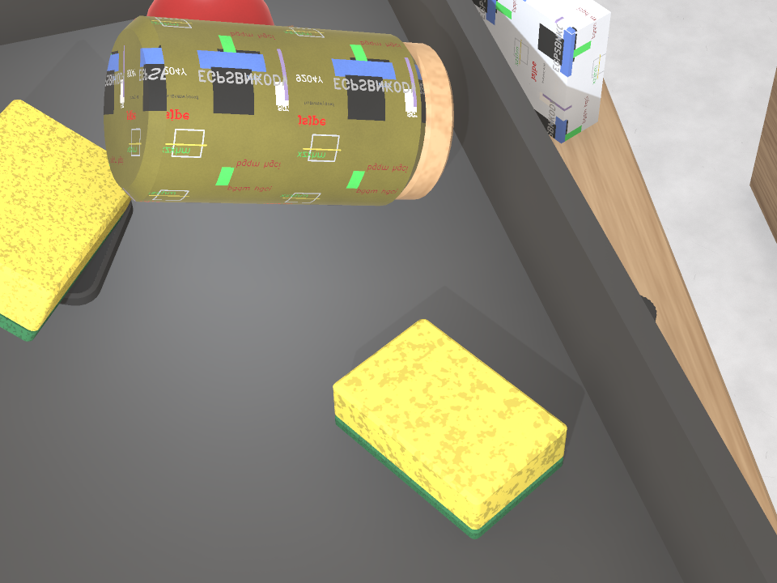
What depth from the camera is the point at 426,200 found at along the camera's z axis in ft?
2.458

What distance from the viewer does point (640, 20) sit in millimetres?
1836

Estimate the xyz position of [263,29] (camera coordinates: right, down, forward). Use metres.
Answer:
(-0.057, -0.118, 0.678)

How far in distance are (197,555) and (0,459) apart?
0.333 ft

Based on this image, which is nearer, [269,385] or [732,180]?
[269,385]

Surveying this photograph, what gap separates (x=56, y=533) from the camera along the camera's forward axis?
0.621 m

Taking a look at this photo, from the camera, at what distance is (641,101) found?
1.736 m

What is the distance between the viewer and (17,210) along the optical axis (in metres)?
0.654

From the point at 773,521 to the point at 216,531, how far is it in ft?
0.758

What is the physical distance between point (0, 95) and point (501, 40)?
27.0cm

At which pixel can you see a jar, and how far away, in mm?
[273, 114], 658 mm

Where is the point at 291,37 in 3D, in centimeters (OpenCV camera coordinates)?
(-4.4, -11.5, 67.8)

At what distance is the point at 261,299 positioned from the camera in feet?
2.317

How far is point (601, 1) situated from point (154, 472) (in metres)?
1.349

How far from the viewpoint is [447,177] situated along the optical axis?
0.760 metres

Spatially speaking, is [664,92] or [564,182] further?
[664,92]

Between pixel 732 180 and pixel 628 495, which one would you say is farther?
pixel 732 180

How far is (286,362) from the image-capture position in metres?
0.680
